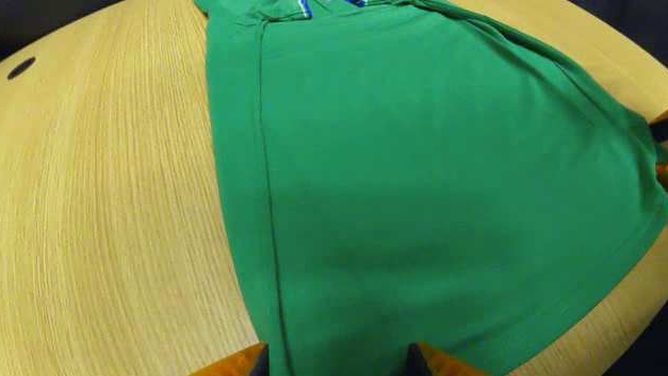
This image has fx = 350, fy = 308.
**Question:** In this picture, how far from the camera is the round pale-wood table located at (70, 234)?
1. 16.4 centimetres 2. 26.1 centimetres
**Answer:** 1

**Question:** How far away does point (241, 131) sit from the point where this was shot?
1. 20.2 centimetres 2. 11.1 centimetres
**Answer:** 1

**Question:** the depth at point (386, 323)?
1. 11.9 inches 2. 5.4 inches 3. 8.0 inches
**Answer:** 2

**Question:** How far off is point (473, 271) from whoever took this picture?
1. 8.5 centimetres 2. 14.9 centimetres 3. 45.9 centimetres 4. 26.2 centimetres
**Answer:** 2

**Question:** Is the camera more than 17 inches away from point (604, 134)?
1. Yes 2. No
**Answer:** 2

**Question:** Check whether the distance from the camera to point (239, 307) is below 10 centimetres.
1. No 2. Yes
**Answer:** 1

